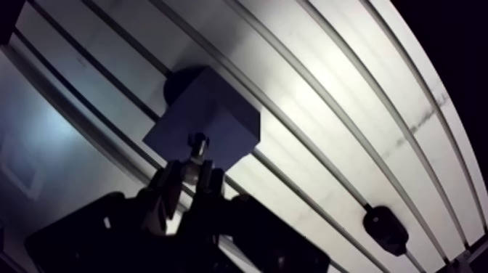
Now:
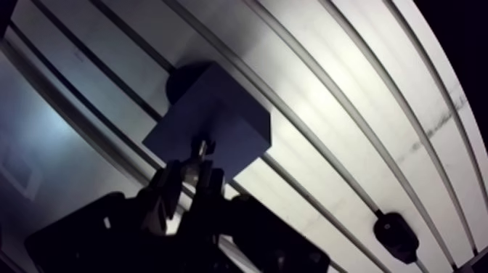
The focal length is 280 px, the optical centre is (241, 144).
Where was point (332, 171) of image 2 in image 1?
[320, 166]
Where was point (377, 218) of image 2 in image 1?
[366, 212]
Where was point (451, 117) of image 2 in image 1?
[434, 113]
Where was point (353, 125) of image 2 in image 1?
[338, 122]
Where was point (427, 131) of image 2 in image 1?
[411, 127]
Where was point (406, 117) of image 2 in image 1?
[389, 114]
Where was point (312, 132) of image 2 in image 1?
[300, 130]
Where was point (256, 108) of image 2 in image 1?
[247, 108]
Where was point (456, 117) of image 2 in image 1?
[439, 113]
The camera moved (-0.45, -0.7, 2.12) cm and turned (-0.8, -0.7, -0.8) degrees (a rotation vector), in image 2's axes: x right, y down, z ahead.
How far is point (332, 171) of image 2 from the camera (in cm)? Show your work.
Match in image 1: (320, 166)
Lens distortion: too large to triangulate
Estimated depth ≈ 29.5 cm
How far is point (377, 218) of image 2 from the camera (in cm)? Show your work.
Match in image 1: (366, 212)
Lens distortion: too large to triangulate
Estimated depth ≈ 32.2 cm
